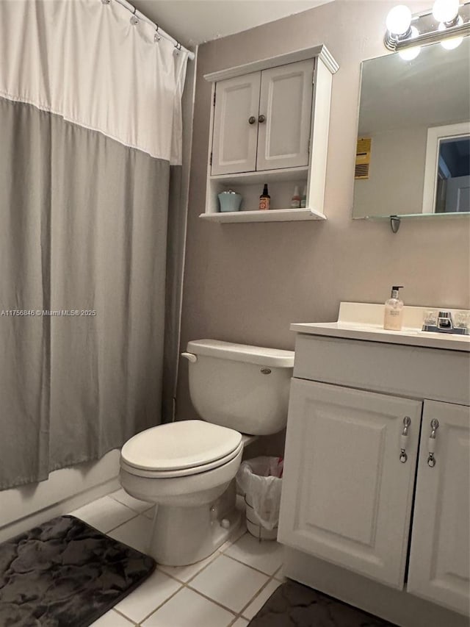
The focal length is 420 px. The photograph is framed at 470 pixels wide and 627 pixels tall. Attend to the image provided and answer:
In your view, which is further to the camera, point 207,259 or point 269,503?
point 207,259

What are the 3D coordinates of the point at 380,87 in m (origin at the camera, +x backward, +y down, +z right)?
(-1.61, -0.87, 0.56)

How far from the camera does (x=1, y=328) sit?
4.71 feet

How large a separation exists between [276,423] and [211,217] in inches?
36.9

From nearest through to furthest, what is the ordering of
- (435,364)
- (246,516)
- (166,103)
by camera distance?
(435,364)
(246,516)
(166,103)

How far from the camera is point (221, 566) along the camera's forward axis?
4.82 feet

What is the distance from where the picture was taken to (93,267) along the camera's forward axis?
5.58 feet

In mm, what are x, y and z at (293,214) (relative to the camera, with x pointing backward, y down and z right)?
(-1685, -398, 235)

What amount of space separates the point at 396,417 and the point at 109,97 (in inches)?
63.4

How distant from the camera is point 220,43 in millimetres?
2029

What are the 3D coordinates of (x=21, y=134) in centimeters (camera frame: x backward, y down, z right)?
(-143, -61, -73)

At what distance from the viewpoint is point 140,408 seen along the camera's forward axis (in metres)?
1.99

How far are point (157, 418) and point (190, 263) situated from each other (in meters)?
0.80

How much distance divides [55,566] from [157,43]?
214 cm

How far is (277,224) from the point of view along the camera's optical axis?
1881mm

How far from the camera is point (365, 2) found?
1.65 m

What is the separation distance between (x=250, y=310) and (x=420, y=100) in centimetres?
107

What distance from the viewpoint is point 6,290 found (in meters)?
1.44

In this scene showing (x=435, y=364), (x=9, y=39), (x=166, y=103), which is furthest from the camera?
(x=166, y=103)

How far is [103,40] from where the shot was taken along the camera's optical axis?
167 cm

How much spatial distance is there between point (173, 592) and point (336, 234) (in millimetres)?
1413
